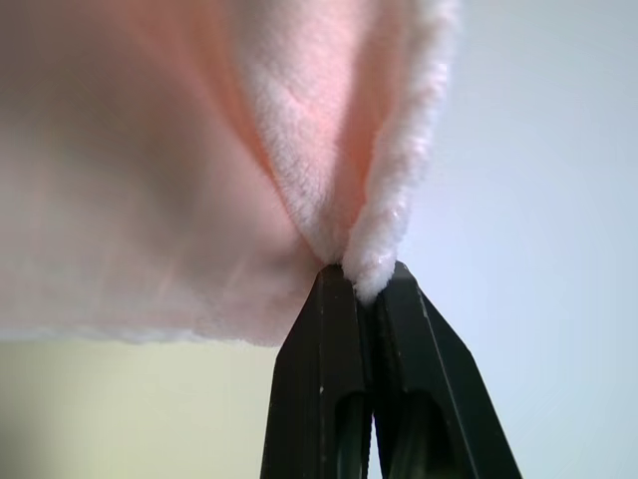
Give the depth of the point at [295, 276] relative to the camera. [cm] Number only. 10
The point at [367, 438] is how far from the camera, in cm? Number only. 7
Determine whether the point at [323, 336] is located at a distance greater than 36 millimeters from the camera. Yes.
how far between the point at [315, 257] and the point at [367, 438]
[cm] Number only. 4
